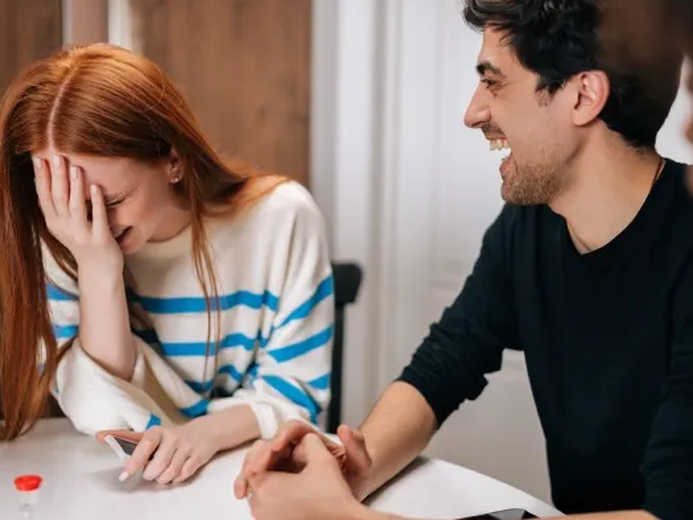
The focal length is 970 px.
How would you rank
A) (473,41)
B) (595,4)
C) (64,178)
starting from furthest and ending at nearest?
1. (473,41)
2. (64,178)
3. (595,4)

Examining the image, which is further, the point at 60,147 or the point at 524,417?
the point at 524,417

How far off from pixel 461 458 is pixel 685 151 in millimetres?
989

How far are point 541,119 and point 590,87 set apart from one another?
7 centimetres

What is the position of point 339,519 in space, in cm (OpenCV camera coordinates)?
(-1, 27, 101)

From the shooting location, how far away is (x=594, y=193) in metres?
1.24

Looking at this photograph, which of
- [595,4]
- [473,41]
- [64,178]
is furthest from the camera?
[473,41]

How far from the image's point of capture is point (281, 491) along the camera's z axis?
1070 millimetres

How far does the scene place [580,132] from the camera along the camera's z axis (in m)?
1.23

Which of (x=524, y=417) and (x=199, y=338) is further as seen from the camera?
(x=524, y=417)

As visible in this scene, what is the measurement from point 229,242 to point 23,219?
31 centimetres

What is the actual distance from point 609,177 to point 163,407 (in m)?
0.76

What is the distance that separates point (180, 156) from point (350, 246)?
1052 mm

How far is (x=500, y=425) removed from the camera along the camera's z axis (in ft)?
8.37

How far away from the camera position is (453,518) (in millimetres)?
1165

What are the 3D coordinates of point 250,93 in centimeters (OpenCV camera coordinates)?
(-24, -41, 242)

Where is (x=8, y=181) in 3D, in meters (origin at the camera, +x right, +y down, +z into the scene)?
(-0.49, -0.11, 1.42)

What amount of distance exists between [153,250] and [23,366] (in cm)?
27

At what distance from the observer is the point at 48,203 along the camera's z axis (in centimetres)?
142

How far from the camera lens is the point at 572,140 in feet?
4.06

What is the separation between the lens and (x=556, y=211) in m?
1.31

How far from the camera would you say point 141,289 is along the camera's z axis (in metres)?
1.57

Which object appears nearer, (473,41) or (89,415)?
(89,415)
